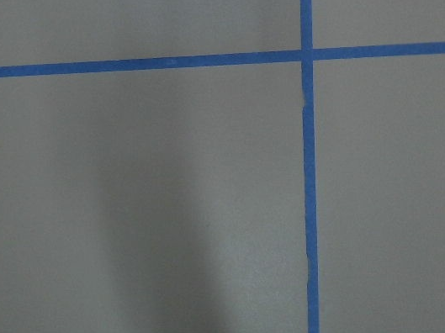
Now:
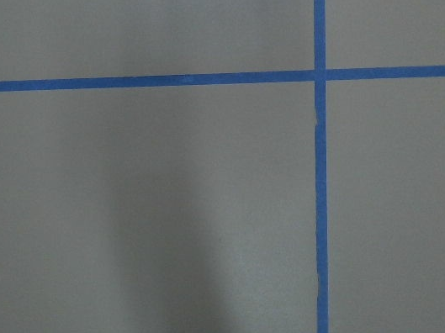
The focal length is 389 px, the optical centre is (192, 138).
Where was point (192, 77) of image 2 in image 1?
[177, 60]
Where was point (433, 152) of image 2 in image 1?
[424, 132]
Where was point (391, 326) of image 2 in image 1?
[383, 311]
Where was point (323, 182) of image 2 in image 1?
[311, 164]
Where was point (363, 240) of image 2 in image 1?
[354, 223]
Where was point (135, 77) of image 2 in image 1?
[119, 61]
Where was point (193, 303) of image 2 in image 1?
[181, 289]
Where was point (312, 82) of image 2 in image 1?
[299, 63]
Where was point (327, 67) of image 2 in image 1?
[314, 47]
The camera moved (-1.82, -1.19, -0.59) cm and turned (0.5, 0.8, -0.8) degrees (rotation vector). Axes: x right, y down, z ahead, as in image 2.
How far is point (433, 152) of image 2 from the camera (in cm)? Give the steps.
Same point in image 1: (424, 132)
Lens distortion: small
Corrected for the turn = (424, 132) rotated by (-0.5, -0.8, 0.8) degrees = (417, 139)
Parallax in x = 417 - 433 = -16 px
Pixels from centre = 417 - 192 = 225 px
Depth = (focal length × move right - pixels from centre × move ahead) / parallax = (389 × (-1.82) - 225 × (-0.59)) / (-16) = (-707.98 - (-132.75)) / (-16) = -575.23 / (-16) = 36.0 cm
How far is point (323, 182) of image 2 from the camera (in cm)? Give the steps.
Same point in image 1: (311, 164)
Lens distortion: small
Corrected for the turn = (311, 164) rotated by (-0.5, -0.8, 0.8) degrees = (305, 169)
Parallax in x = 305 - 323 = -18 px
Pixels from centre = 305 - 192 = 113 px
Depth = (focal length × move right - pixels from centre × move ahead) / parallax = (389 × (-1.82) - 113 × (-0.59)) / (-18) = (-707.98 - (-66.67)) / (-18) = -641.31 / (-18) = 35.6 cm
